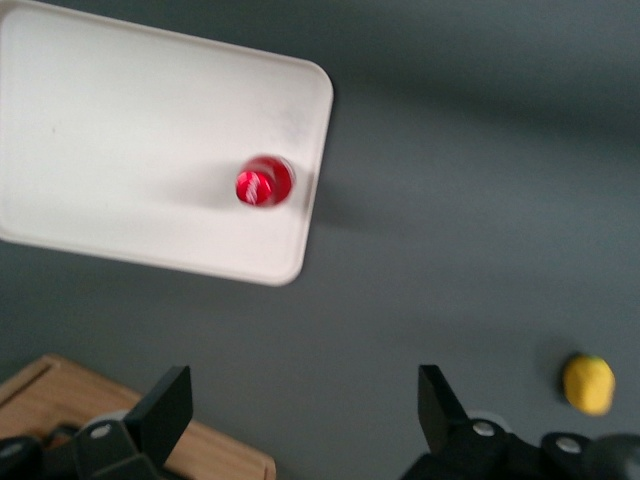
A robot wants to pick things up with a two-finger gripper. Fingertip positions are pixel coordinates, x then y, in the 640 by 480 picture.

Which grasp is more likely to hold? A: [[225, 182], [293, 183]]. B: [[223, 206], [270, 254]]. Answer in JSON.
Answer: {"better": "A", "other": "misses"}

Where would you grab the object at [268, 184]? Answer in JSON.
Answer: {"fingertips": [[237, 158], [284, 209]]}

